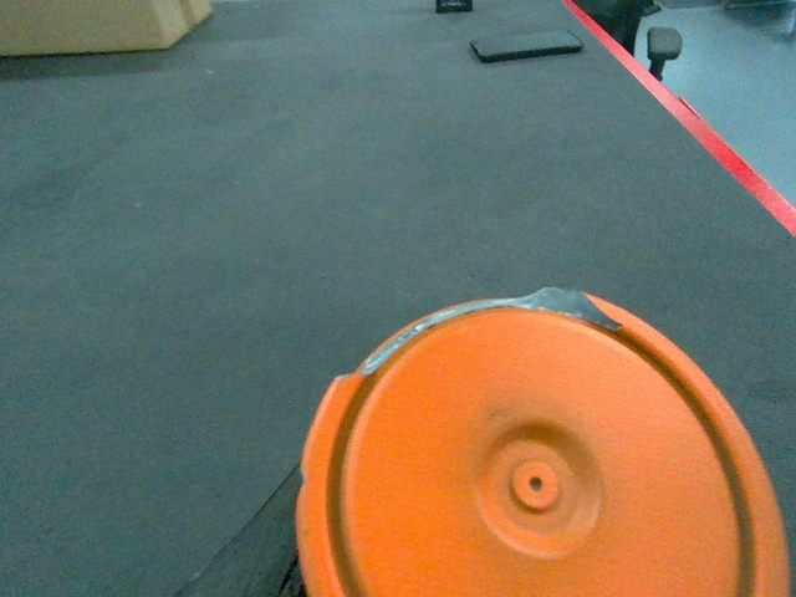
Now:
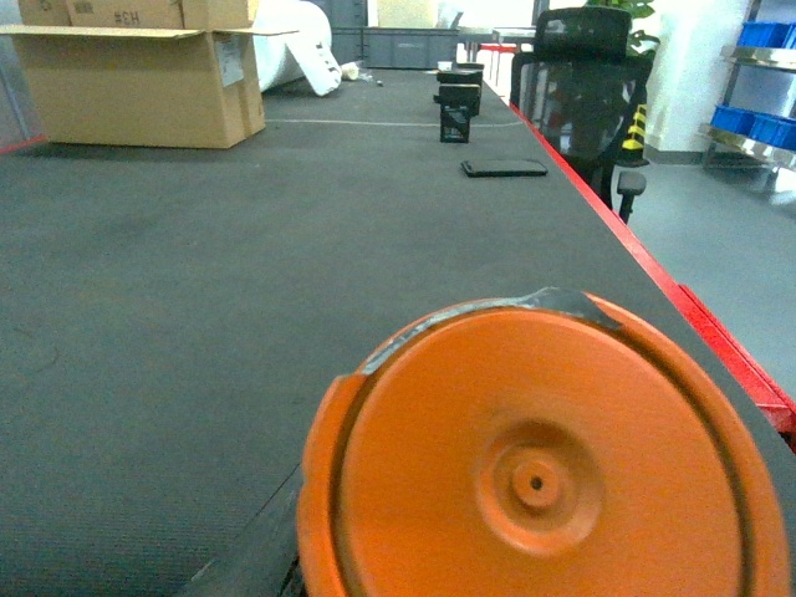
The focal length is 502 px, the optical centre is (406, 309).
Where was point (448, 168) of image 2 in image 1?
[454, 52]
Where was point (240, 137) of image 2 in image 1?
[182, 30]
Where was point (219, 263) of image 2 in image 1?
[174, 235]
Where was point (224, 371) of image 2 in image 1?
[198, 435]
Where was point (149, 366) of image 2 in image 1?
[90, 435]
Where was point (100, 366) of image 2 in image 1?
[17, 442]
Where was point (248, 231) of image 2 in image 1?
[207, 178]
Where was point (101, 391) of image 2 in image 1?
[20, 492]
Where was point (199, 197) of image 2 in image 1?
[138, 127]
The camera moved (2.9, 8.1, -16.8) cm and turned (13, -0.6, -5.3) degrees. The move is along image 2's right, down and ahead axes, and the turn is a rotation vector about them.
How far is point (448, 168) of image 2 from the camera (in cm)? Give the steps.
Match in image 1: (454, 52)
Lens distortion: small
Corrected for the turn = (454, 52) rotated by (-13, 0.6, 5.3) degrees = (472, 188)
Disparity in x = 472 − 448 = 24 px
Pixels from centre = 472 − 406 = 66 px
Depth = (focal length × move right − pixels from centre × move ahead) ÷ disparity = (502 × 2.9 − 66 × (-16.8)) ÷ 24 = (1455.8 − (-1108.8)) ÷ 24 = 2564.6 ÷ 24 = 106.9 cm
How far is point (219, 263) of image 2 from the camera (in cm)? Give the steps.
Match in image 1: (174, 235)
Lens distortion: small
Corrected for the turn = (174, 235) rotated by (-13, 0.6, 5.3) degrees = (186, 329)
Disparity in y = 329 − 263 = 66 px
Pixels from centre = 329 − 309 = 20 px
Depth = (focal length × move down − pixels from centre × move ahead) ÷ disparity = (502 × 8.1 − 20 × (-16.8)) ÷ 66 = (4066.2 − (-336)) ÷ 66 = 4402.2 ÷ 66 = 66.7 cm
